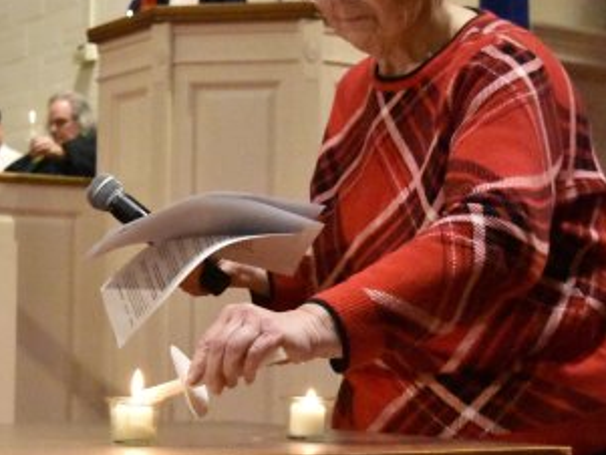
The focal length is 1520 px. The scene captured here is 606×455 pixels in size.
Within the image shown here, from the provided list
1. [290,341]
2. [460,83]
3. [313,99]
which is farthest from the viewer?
[313,99]

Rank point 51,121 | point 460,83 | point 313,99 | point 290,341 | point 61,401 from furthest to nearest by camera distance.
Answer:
point 51,121 → point 61,401 → point 313,99 → point 460,83 → point 290,341

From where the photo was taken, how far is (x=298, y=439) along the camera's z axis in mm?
1464

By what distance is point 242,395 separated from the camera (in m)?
4.41

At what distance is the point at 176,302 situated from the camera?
14.3 feet

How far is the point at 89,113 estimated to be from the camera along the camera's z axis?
6.34 meters

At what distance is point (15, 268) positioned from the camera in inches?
181

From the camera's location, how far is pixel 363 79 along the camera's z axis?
5.94 feet

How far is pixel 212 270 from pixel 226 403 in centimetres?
274

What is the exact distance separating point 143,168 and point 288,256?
299cm

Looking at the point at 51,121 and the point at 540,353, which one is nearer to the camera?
the point at 540,353

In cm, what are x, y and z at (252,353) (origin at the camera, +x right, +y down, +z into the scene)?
(-4, 11, 133)

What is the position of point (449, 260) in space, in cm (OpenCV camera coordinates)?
(14, 3, 146)

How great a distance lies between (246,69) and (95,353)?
1.41 metres

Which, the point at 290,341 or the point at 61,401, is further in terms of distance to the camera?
the point at 61,401

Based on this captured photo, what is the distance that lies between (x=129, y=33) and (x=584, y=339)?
10.8ft

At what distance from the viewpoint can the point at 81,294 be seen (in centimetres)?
539

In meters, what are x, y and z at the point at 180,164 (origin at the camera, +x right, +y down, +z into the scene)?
(-0.36, -0.19, 4.47)

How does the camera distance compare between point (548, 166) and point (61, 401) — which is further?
point (61, 401)

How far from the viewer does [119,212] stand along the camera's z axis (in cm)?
169

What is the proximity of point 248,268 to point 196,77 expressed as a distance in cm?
277

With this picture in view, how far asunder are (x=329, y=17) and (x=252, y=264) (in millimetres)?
293

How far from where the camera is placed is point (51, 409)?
523 cm
